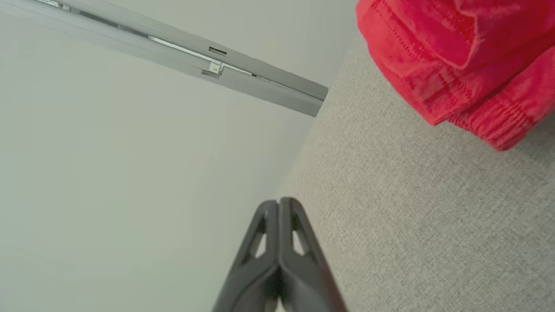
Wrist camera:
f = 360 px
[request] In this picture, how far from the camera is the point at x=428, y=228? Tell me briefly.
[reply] 19.6 cm.
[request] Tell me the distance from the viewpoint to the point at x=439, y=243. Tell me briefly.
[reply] The depth is 18.7 cm.
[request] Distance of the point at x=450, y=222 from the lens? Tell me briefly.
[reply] 18.4 cm.
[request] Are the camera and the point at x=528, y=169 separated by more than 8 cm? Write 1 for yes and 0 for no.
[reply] 1
